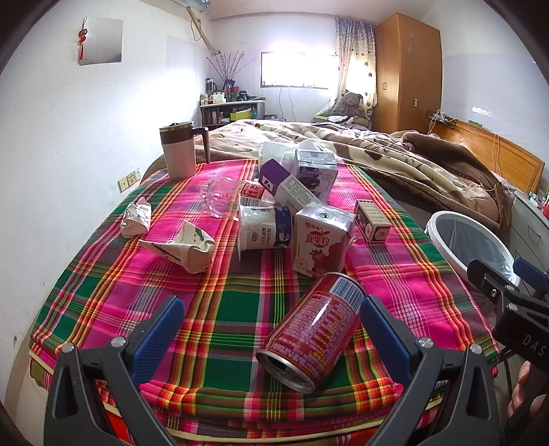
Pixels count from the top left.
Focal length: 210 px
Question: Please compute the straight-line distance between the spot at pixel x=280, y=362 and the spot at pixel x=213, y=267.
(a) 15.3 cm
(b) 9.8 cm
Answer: a

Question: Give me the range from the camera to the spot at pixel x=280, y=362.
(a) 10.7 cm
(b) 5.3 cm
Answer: a

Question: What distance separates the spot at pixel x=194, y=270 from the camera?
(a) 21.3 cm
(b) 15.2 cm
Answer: a

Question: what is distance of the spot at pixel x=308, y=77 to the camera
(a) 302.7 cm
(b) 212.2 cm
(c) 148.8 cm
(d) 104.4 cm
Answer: b

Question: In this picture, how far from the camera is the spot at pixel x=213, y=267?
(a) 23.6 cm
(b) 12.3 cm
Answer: a

